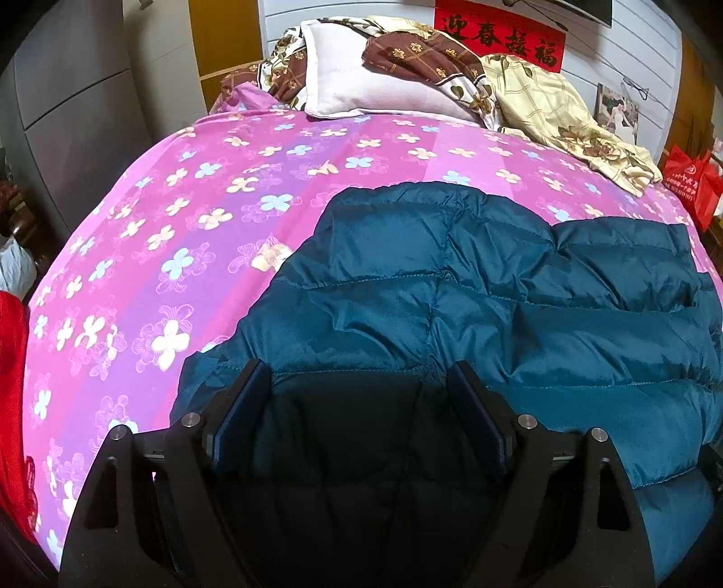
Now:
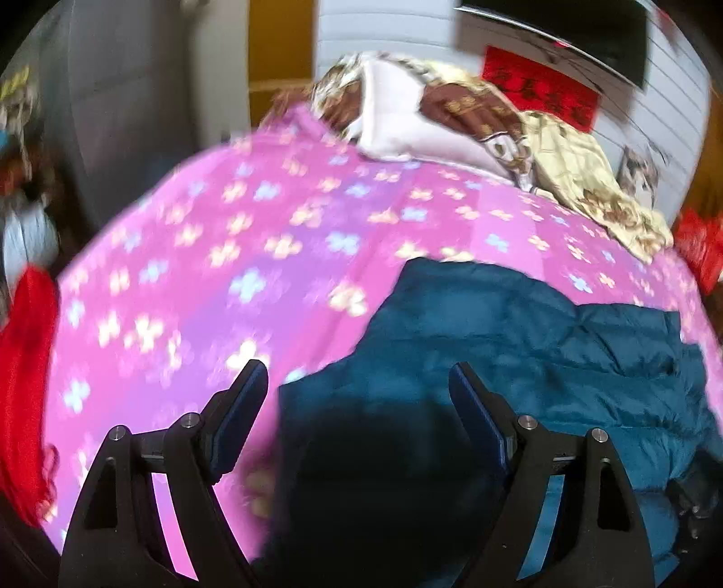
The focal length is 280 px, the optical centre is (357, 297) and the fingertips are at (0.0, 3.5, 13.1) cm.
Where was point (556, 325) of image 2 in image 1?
[522, 250]
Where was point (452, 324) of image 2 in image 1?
[379, 261]
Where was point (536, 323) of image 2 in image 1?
[494, 248]
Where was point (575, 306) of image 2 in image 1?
[550, 227]
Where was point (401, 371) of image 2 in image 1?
[304, 331]
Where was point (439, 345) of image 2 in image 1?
[359, 291]
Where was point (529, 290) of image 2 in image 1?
[483, 208]
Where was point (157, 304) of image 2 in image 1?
[101, 299]
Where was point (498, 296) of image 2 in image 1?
[441, 220]
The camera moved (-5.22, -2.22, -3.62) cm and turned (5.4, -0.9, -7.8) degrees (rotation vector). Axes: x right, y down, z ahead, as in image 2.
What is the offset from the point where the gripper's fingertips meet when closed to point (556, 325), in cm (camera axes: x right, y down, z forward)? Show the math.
Same point in image 1: (522, 250)
Lens distortion: too large to triangulate
Depth: about 17.7 cm
Right of the camera: about 15.4 cm
Down from the camera: about 2.2 cm
From the fingertips = (right, down, depth) - fingertips = (15.4, 2.2, 17.7) - (0.0, 3.5, 13.1) = (15.4, -1.3, 4.6) cm
Between the fingers? no
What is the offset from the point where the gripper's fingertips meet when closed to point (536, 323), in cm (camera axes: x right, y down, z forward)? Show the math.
Same point in image 1: (494, 248)
Lens distortion: too large to triangulate
Depth: about 18.0 cm
Right of the camera: about 13.5 cm
Down from the camera: about 1.9 cm
From the fingertips = (right, down, depth) - fingertips = (13.5, 1.9, 18.0) - (0.0, 3.5, 13.1) = (13.5, -1.6, 4.9) cm
Between the fingers? no
